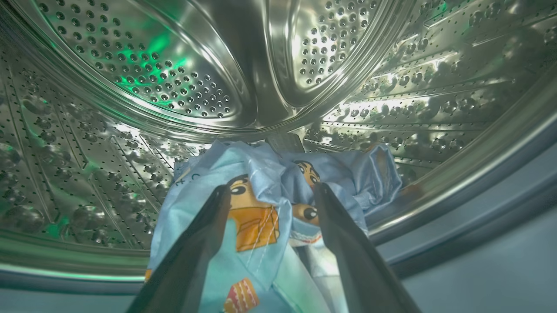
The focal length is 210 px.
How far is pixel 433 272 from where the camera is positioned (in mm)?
97

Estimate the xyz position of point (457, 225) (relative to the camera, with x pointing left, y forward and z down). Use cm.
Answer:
(-8.7, 10.1, 3.6)

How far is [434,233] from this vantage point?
10.5cm

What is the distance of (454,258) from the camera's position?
9.5cm

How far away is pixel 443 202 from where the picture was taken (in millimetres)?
113

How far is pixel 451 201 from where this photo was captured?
4.39 inches

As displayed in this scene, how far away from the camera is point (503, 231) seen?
88 millimetres

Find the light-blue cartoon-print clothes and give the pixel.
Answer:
(257, 221)

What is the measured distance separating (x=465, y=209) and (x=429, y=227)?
19 mm

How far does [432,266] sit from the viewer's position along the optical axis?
0.322 feet

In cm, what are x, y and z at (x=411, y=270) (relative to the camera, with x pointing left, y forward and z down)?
(-6.5, 10.3, 5.9)

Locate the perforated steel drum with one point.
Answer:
(174,86)

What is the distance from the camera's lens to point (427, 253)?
0.102 metres
